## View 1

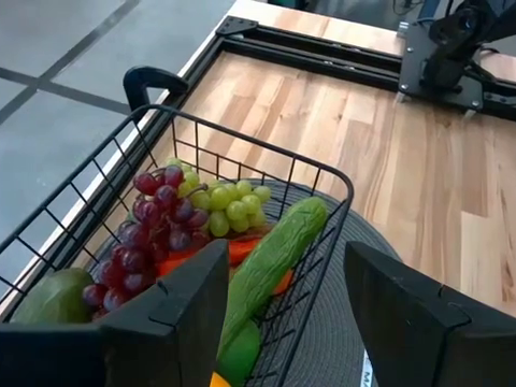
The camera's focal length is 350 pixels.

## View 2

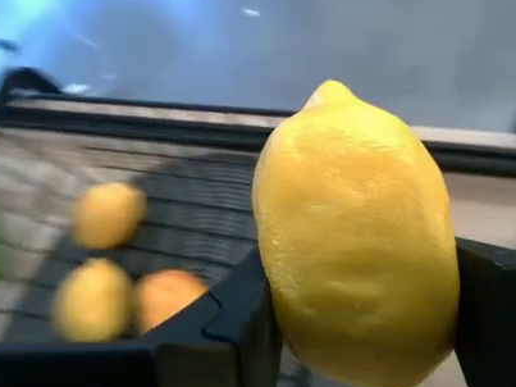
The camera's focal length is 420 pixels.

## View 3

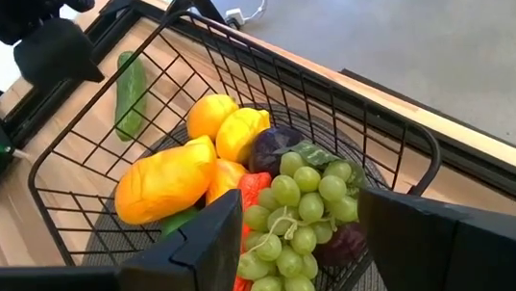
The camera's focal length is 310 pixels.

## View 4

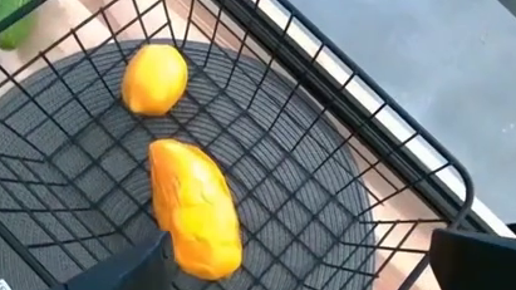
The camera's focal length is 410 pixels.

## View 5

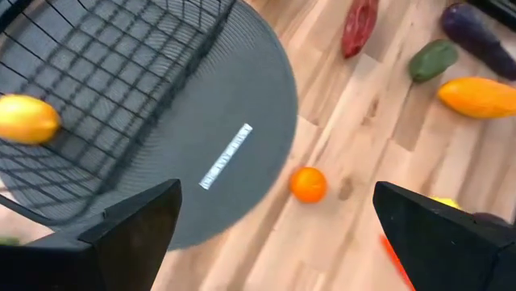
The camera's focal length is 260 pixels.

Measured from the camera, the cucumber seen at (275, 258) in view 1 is 282 mm away.
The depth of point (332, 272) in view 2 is 79 mm.
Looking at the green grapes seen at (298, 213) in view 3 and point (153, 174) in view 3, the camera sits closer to the green grapes seen at (298, 213) in view 3.
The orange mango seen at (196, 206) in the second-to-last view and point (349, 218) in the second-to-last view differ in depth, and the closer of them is the orange mango seen at (196, 206) in the second-to-last view.
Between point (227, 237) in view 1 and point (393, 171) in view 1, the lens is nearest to point (227, 237) in view 1.
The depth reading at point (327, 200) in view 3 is 213 mm.
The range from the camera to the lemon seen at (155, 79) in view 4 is 345 mm.
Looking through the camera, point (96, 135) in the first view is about 1634 mm away.
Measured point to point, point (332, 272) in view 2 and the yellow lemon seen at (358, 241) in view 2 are 8 mm apart.
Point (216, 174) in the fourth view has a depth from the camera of 315 mm.
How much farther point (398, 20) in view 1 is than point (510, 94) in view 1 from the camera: 1681 mm.
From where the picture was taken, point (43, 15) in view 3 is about 319 mm away.
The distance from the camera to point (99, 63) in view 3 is 566 mm.
